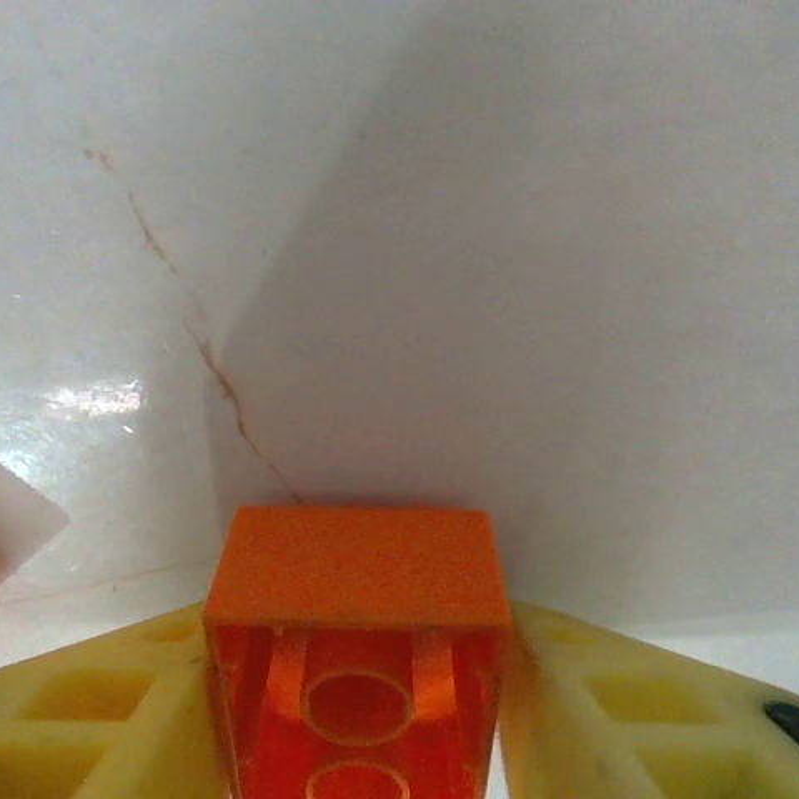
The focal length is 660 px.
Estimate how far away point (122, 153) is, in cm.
6.8
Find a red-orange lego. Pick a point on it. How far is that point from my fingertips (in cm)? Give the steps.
Where the fingertips would meet: at (372, 633), depth ≈ 9.4 cm
Red-orange lego: at (357, 623), depth ≈ 7.0 cm
Ahead = object depth − fingertip depth = 7.0 − 9.4 = -2.4 cm
Right of the fingertips ≈ -0.2 cm
Down from the fingertips ≈ -1.0 cm
Total distance = √(ahead² + right² + down²) = √((-2.4)² + (-0.2)² + (-1.0)²) = 2.6 cm
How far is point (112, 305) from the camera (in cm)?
7.5
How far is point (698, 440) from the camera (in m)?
0.081
